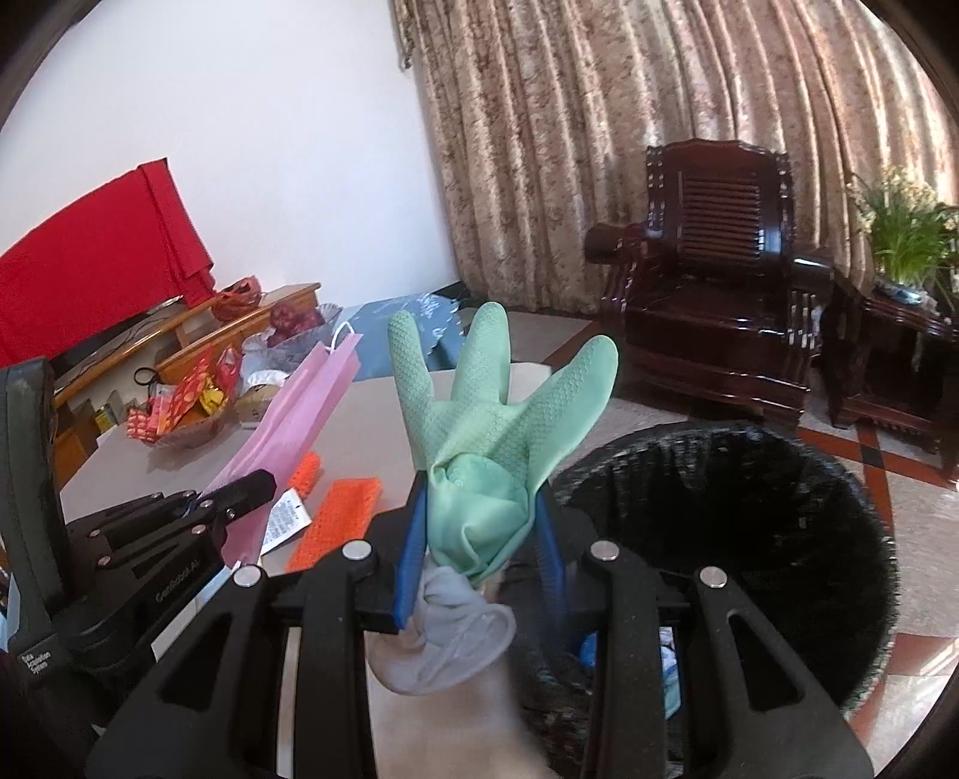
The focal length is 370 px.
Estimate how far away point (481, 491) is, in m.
0.118
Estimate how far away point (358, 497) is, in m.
0.353
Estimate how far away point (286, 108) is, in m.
1.387
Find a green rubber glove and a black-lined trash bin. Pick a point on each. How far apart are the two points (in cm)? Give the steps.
Green rubber glove: pixel (487, 453), depth ≈ 13.0 cm
Black-lined trash bin: pixel (744, 498), depth ≈ 30.2 cm
Gap in the image plane ≈ 28.7 cm
Depth gap = 30.2 − 13.0 = 17.2 cm
Total distance = √(gap in the image plane² + depth gap²) = √(28.7² + 17.2²) = 33.5 cm
